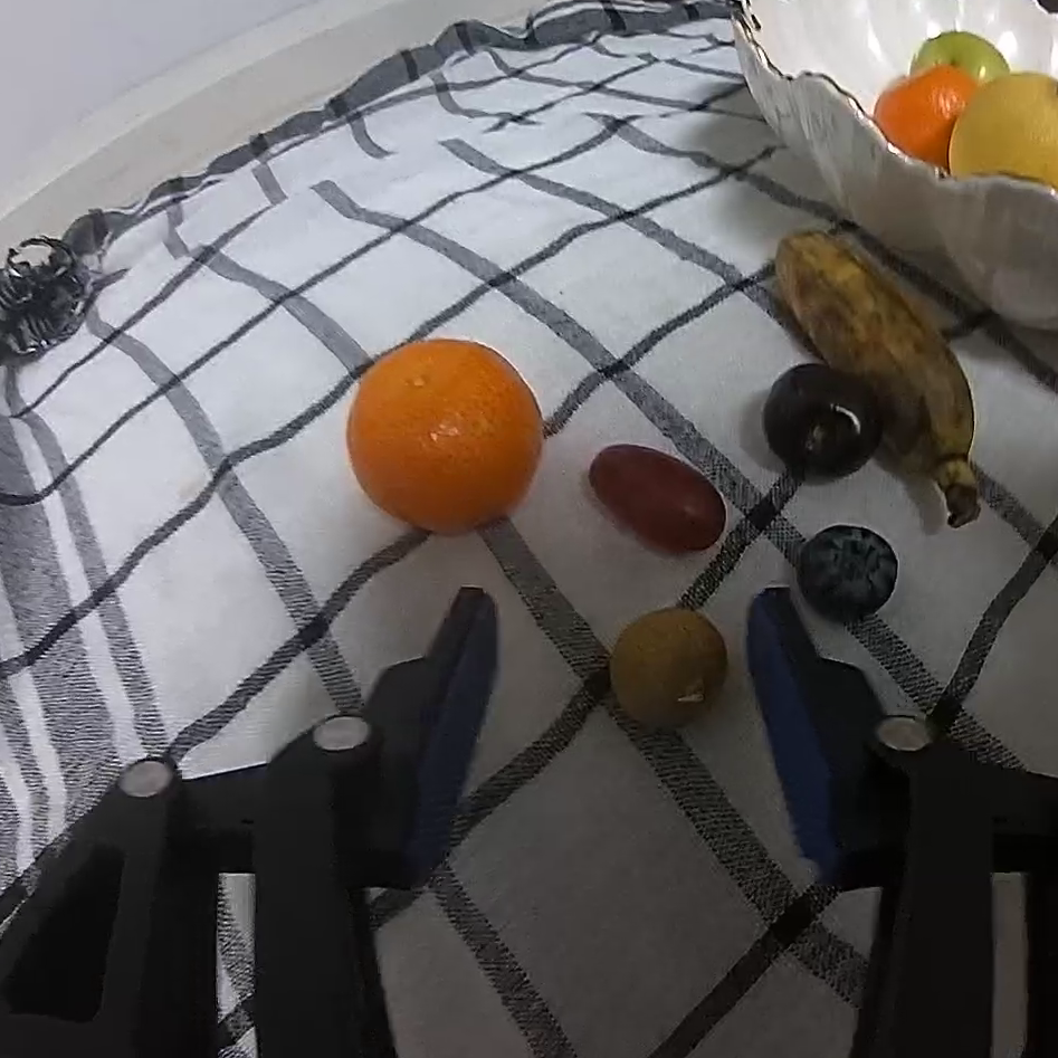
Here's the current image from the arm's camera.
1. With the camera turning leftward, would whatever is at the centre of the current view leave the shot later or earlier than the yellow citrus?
Later
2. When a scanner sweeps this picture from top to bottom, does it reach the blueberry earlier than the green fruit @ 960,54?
No
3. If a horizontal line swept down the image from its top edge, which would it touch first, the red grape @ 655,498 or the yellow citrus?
The yellow citrus
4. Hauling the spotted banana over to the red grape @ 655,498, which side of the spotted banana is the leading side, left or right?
Left
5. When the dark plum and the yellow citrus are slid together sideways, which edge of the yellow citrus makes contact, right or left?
Left
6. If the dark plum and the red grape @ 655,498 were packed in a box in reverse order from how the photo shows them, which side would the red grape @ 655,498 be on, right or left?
Right
